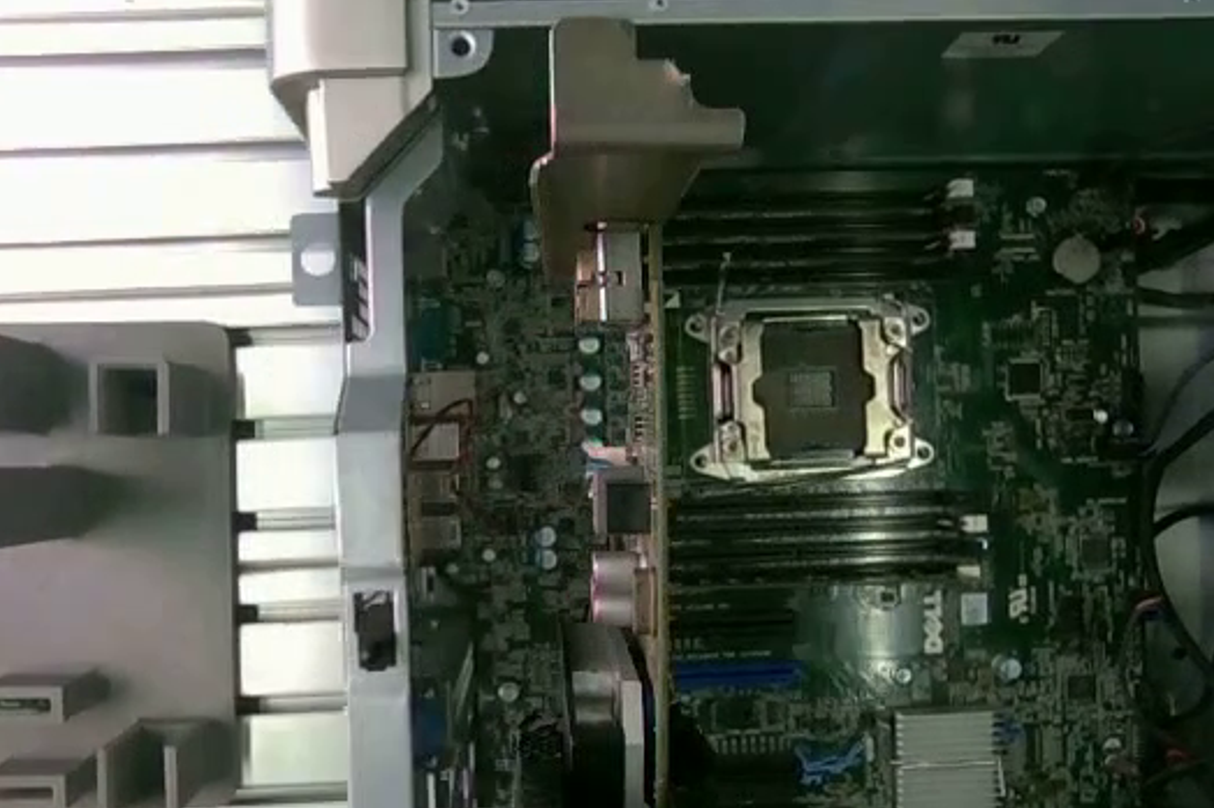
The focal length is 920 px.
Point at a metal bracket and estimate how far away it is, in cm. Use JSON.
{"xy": [346, 33], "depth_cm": 22.4}
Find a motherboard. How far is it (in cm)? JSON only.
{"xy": [902, 392], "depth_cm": 37.8}
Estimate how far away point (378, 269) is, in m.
0.240
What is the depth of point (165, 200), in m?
0.389
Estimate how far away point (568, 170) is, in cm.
12.6
